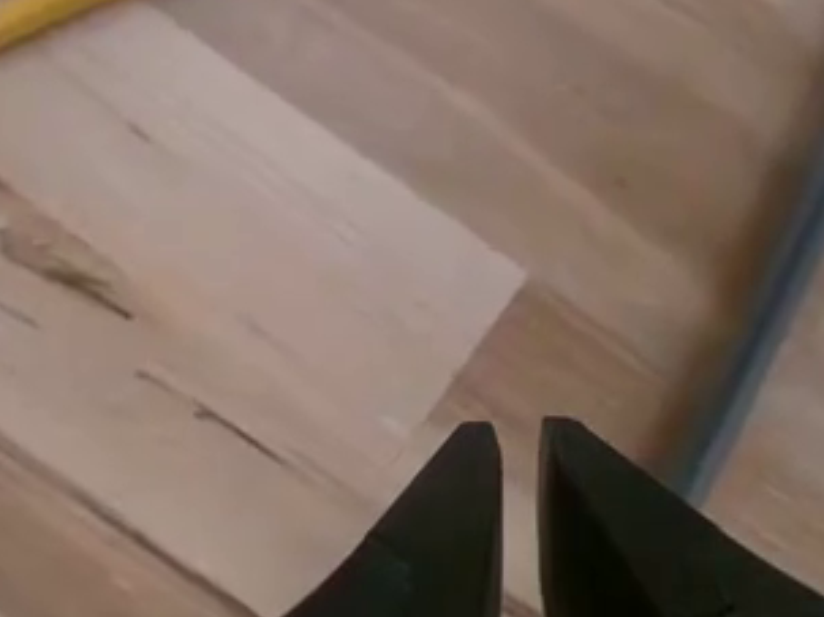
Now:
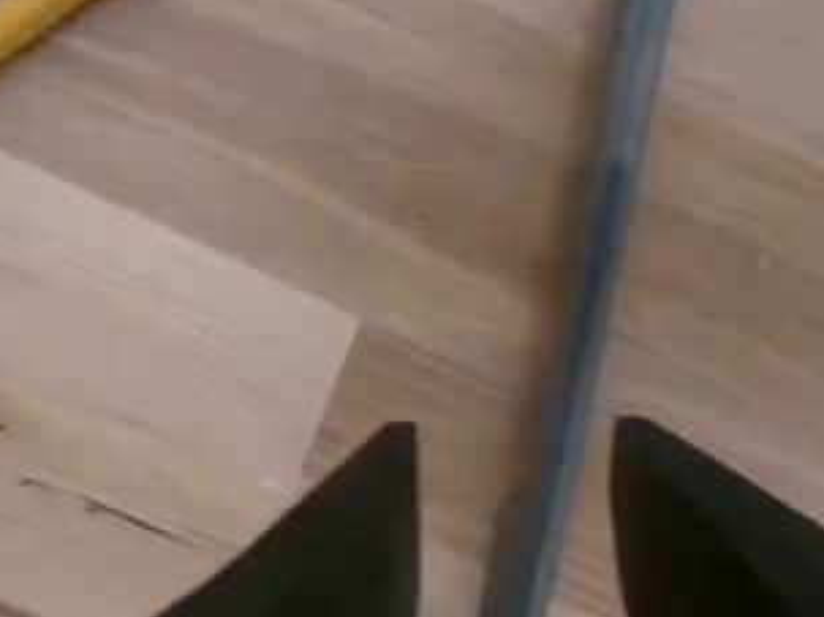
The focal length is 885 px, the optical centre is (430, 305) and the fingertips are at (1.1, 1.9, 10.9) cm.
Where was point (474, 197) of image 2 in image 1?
[673, 171]
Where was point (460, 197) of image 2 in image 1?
[659, 168]
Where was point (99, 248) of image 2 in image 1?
[272, 154]
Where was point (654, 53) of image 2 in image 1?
out of view
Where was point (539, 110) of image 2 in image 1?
[763, 96]
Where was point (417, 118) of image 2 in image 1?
[635, 82]
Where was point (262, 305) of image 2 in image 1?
[428, 242]
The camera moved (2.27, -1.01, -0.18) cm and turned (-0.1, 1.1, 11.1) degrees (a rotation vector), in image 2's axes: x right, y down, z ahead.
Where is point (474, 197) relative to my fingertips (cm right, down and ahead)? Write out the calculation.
Same point in image 1: (673, 171)
Lens distortion: small
Without the rotation = (673, 171) rotated by (0.1, -1.1, -11.1) degrees = (625, 128)
Parallax in x = 625 - 474 = 151 px
Pixels from centre = 625 - 430 = 195 px
Depth = (focal length × move right - pixels from centre × move ahead) / parallax = (885 × 2.27 - 195 × (-0.18)) / 151 = (2008.95 - (-35.1)) / 151 = 2044.05 / 151 = 13.5 cm
Right of the camera = (x - centre x) × depth / focal length = (474 - 430) × 13.5 / 885 = 0.7 cm
Down from the camera = (y - centre y) × depth / focal length = (197 - 305) × 13.5 / 885 = -1.6 cm
From the fingertips = (right, down, depth) - fingertips = (0.7, -1.6, 13.5) - (1.1, 1.9, 10.9) = (-0.4, -3.5, 2.6) cm
Between the fingers? no
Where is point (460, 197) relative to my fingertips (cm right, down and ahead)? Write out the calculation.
Same point in image 1: (659, 168)
Lens distortion: small
Without the rotation = (659, 168) rotated by (0.1, -1.1, -11.1) degrees = (611, 127)
Parallax in x = 611 - 460 = 151 px
Pixels from centre = 611 - 430 = 181 px
Depth = (focal length × move right - pixels from centre × move ahead) / parallax = (885 × 2.27 - 181 × (-0.18)) / 151 = (2008.95 - (-32.58)) / 151 = 2041.53 / 151 = 13.5 cm
Right of the camera = (x - centre x) × depth / focal length = (460 - 430) × 13.5 / 885 = 0.5 cm
Down from the camera = (y - centre y) × depth / focal length = (197 - 305) × 13.5 / 885 = -1.6 cm
From the fingertips = (right, down, depth) - fingertips = (0.5, -1.6, 13.5) - (1.1, 1.9, 10.9) = (-0.6, -3.5, 2.6) cm
Between the fingers? no
